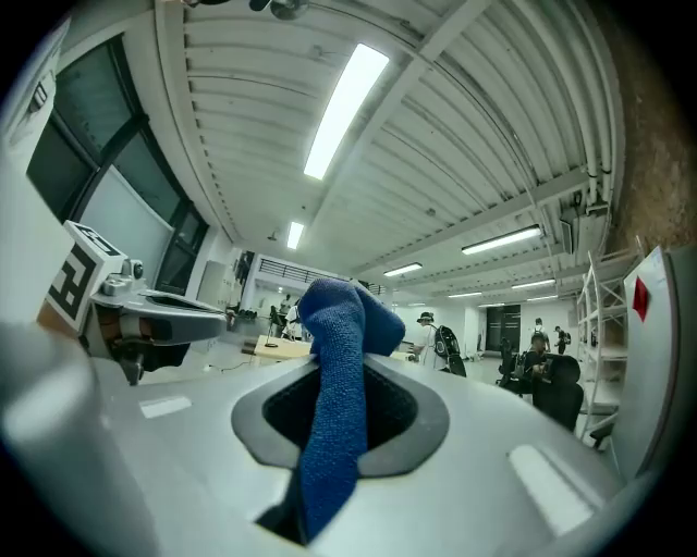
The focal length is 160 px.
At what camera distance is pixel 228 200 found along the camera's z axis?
2.449m

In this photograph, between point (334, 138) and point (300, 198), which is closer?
point (334, 138)

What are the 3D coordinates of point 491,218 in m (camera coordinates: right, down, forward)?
(1.915, -0.725, 1.694)

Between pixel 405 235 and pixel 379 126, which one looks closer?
pixel 379 126

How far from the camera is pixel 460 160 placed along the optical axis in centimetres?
126.9

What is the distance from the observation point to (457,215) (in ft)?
6.789

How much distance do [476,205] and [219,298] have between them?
4626 millimetres

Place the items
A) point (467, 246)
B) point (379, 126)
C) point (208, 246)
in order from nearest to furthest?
point (379, 126)
point (467, 246)
point (208, 246)

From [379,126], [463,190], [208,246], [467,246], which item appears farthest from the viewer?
[208,246]

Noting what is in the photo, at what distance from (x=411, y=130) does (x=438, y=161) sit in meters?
0.456

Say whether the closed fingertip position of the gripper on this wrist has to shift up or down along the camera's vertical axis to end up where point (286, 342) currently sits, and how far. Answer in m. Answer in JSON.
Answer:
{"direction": "down", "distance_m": 0.981}

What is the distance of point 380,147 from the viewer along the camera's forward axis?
136.4 centimetres

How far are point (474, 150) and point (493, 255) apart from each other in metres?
2.676

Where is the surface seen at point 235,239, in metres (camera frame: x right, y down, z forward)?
(-3.038, -0.899, 3.930)

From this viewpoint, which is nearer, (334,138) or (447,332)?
(334,138)

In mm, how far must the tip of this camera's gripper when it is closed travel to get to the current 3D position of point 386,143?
1808

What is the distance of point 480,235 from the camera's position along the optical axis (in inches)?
92.11

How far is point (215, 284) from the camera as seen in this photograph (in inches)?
106.04

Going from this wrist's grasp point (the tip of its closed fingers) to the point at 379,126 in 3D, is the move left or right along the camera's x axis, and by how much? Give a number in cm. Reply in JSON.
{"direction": "right", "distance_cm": 25.8}

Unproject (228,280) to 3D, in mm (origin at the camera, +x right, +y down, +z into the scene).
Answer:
(-2583, 161, 3103)

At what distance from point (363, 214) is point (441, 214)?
119.1 cm

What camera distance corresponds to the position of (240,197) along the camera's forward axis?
2348 millimetres

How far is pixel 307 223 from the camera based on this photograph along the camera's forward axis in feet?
9.812

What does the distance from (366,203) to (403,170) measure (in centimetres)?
76.3

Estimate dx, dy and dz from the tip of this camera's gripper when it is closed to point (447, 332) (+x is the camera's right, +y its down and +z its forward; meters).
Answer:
(1.301, 0.721, 1.755)

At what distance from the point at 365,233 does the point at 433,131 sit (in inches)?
82.18

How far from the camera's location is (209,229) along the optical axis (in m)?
2.828
